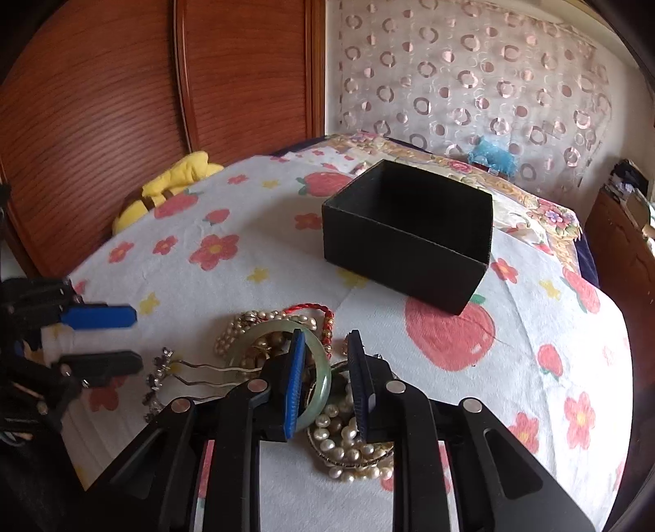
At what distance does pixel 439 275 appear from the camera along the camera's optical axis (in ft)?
0.535

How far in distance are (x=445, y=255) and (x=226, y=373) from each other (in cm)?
16.4

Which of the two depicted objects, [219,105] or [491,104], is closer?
[219,105]

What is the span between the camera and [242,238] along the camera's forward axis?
0.826ft

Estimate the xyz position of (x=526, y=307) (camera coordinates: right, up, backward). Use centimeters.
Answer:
(18.8, -2.9, -18.1)

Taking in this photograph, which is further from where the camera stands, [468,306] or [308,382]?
[468,306]

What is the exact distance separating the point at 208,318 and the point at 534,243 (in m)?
0.809

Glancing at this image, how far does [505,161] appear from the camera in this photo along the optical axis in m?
1.365

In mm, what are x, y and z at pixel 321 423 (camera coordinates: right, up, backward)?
(-3, -77, -115)

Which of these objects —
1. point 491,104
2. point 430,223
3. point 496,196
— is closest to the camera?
point 430,223

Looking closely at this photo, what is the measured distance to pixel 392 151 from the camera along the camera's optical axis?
46.87 inches

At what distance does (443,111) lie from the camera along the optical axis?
146.5cm

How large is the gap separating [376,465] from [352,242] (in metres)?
0.156

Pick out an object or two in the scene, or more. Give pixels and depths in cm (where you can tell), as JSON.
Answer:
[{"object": "open black box", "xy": [409, 242], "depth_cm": 16.2}, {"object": "green jade bangle", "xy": [319, 368]}, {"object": "wooden headboard", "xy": [122, 102]}, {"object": "red cord", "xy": [328, 325]}, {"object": "patterned curtain", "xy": [470, 82], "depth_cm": 118.8}]

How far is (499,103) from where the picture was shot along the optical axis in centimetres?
117.4

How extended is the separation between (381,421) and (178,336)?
168mm

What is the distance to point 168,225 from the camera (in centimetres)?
27.9

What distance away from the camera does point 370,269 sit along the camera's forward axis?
0.202 m
